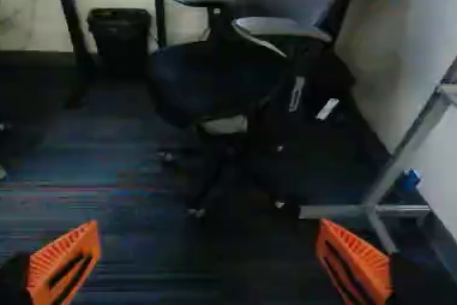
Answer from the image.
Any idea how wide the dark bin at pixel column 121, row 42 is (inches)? 12.8 inches.
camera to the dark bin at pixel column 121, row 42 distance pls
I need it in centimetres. 181.5 centimetres.
